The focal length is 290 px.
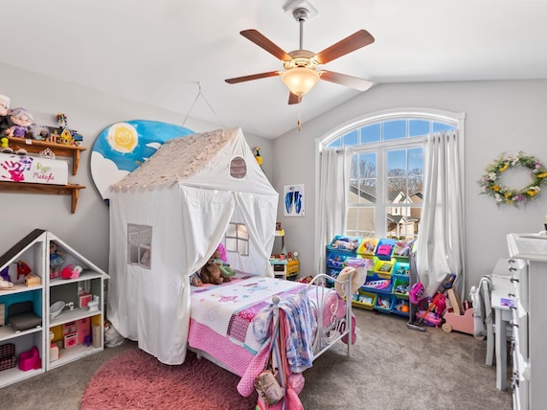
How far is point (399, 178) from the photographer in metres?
4.44

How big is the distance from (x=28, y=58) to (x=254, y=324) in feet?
10.3

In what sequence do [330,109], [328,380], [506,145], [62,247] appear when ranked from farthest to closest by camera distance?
[330,109], [506,145], [62,247], [328,380]

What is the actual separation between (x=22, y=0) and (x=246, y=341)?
3.07m

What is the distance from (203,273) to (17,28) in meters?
2.75

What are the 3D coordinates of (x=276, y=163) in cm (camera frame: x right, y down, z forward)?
(6, -81, 564)

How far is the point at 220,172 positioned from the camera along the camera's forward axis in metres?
2.97

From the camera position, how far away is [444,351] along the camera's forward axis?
3.01 m

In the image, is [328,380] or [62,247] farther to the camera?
[62,247]

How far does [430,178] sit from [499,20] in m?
1.99

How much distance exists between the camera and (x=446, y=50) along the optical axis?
9.88 ft

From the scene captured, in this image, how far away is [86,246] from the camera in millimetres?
3280

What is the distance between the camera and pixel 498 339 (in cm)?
236

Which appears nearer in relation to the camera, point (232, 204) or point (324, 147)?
point (232, 204)

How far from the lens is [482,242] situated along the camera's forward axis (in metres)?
3.64

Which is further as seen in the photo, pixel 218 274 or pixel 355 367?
pixel 218 274

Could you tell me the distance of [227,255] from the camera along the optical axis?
13.4 ft

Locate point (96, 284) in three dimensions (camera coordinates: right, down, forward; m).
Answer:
(-1.94, 0.88, 3.21)

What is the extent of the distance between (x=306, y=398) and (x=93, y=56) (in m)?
3.61

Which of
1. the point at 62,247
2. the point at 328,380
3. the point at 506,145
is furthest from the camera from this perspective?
the point at 506,145

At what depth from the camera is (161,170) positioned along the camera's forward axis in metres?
3.10

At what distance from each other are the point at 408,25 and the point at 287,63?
1317mm

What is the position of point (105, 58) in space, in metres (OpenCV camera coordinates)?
(-1.66, -1.45, 2.90)
